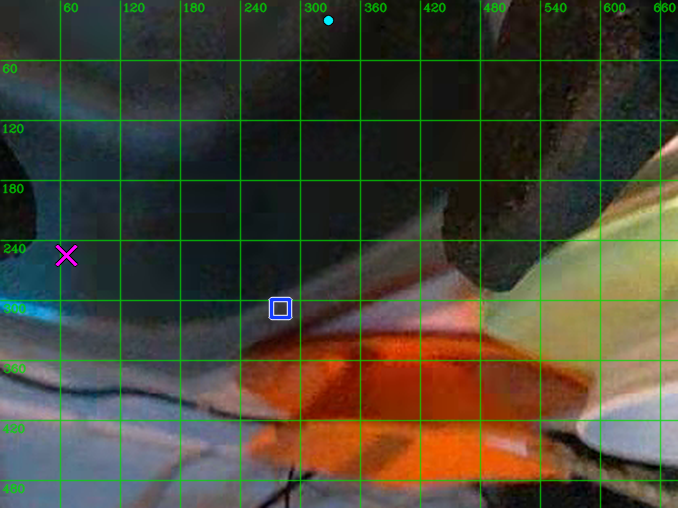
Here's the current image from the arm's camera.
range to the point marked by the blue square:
368 mm
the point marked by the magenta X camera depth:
414 mm
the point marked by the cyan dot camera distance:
381 mm
